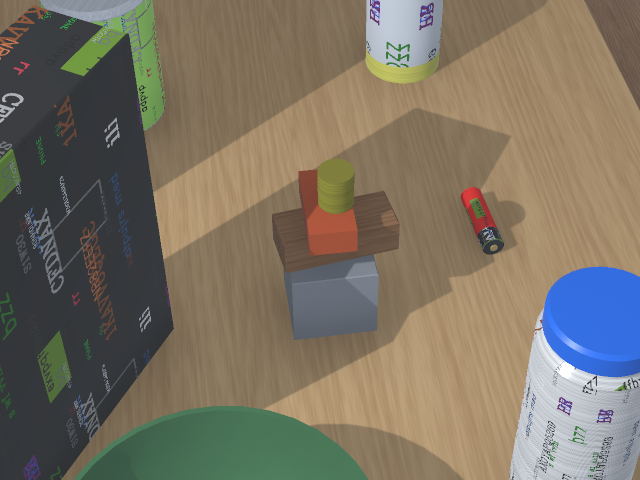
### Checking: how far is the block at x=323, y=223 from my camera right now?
0.676 m.

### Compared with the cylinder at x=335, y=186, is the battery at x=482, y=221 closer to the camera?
No.

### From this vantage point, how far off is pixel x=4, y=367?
0.575 m.

